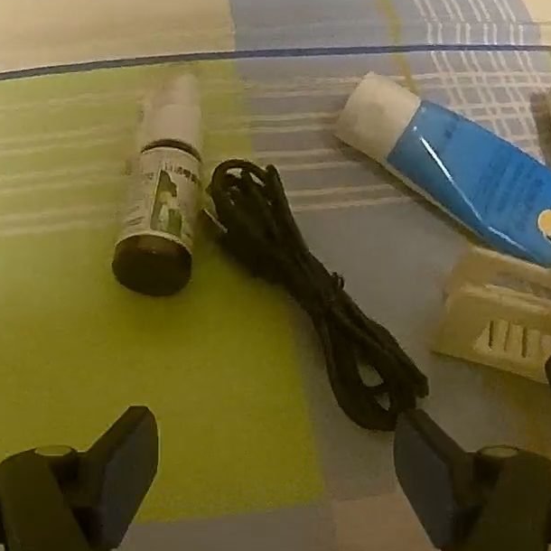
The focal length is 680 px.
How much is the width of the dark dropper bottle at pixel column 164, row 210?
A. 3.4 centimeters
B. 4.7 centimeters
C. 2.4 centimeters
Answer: C. 2.4 centimeters
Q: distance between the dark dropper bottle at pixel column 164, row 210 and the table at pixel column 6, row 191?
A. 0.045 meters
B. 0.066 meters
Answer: B. 0.066 meters
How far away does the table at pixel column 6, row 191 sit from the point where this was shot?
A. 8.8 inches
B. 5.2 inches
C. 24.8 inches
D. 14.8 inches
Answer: A. 8.8 inches
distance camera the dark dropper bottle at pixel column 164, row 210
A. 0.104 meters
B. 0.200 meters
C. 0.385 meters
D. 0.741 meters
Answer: B. 0.200 meters
